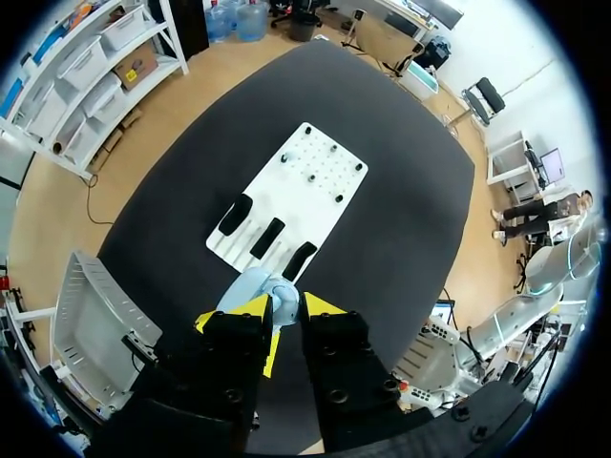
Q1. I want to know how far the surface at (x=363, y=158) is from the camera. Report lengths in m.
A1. 0.382 metres

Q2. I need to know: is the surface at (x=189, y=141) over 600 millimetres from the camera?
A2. No

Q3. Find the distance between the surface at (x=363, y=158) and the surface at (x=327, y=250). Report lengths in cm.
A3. 20.1 centimetres

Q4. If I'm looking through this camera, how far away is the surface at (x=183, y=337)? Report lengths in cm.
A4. 28.5 centimetres

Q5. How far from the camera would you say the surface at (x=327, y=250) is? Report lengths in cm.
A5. 34.4 centimetres

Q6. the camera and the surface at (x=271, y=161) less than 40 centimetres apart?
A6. Yes

